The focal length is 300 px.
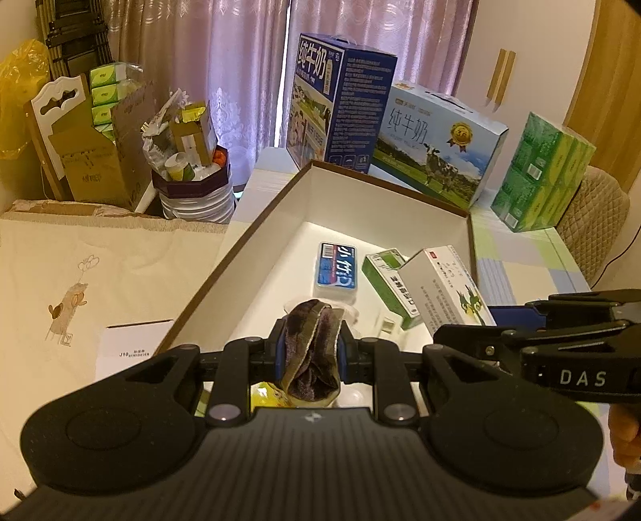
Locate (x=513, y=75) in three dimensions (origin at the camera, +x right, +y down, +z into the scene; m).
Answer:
(0.695, -0.619, 0.727)

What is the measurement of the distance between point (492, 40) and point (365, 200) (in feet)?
3.551

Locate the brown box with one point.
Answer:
(385,180)

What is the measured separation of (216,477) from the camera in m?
0.040

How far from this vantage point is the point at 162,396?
6.1 cm

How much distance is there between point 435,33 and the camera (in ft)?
3.331

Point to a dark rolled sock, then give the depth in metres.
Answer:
(311,349), 0.123 metres

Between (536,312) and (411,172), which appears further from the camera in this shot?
(411,172)

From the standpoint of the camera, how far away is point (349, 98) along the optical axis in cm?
40.4

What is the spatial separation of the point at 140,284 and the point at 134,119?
0.609 meters

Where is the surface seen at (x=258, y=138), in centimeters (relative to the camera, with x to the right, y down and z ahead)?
(-29.3, -62.0, 150.5)

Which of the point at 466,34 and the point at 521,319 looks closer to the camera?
the point at 521,319

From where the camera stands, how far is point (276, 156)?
2.109ft

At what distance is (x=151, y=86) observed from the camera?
37.32 inches

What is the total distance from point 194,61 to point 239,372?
1594 mm

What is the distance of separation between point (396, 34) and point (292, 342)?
1469mm

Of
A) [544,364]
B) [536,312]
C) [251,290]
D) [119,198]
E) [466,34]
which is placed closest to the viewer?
[544,364]

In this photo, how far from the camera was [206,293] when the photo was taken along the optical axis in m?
0.246

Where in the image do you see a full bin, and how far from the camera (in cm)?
[192,176], 94.8 cm

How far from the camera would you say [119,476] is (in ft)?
0.112
